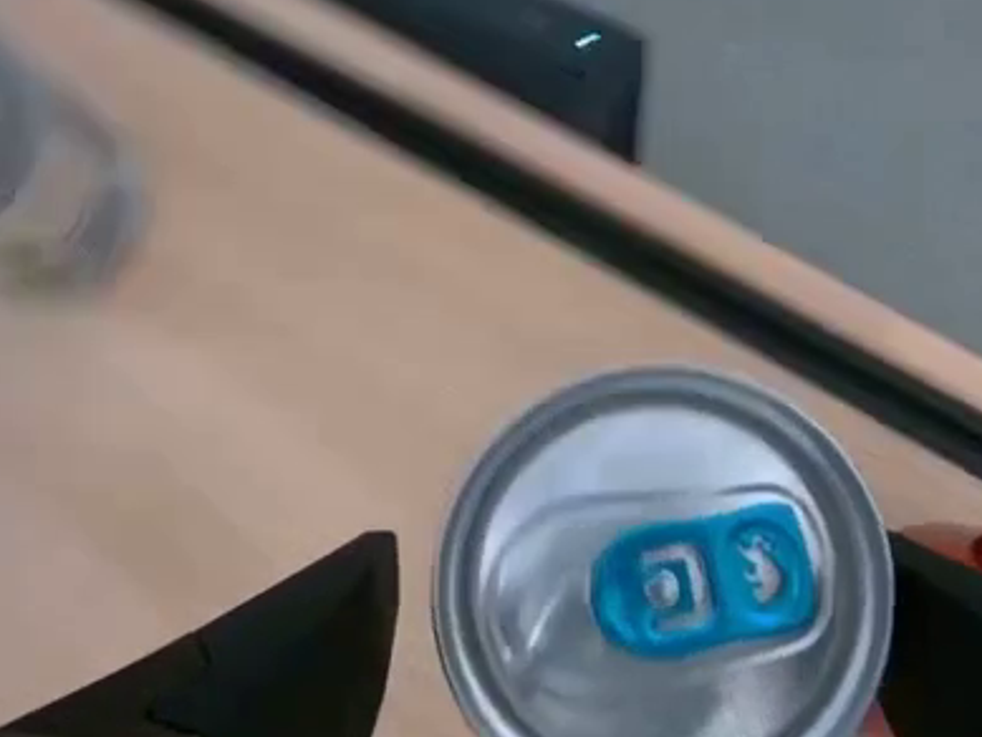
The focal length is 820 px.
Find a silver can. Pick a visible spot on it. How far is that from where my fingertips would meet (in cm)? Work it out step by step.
Where the fingertips would meet: at (635, 559), depth: about 10.9 cm
Silver can: at (665, 589), depth: about 9.0 cm
Ahead = object depth - fingertip depth = 9.0 - 10.9 = -1.9 cm
Right of the fingertips: about 0.1 cm
Down from the fingertips: about 0.0 cm
Straight-line distance = sqrt(ahead^2 + right^2 + down^2) = sqrt((-1.9)^2 + 0.1^2 + 0.0^2) = 1.9 cm
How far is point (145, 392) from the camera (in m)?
0.233
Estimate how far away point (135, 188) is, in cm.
23.1
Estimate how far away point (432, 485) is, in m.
0.228
